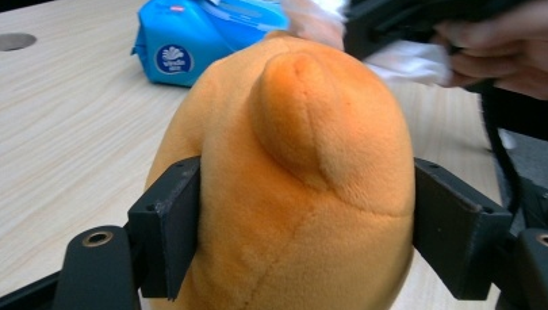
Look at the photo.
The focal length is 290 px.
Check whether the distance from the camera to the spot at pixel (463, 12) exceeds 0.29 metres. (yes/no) no
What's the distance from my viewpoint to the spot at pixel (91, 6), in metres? approx. 0.435 metres
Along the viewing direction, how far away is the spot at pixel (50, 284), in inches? approx. 2.2 inches
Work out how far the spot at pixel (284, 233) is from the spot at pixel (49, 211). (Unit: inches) approx. 7.3 inches
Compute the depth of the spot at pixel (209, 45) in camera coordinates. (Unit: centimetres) approx. 26.6 centimetres
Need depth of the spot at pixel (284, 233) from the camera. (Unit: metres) approx. 0.068 metres
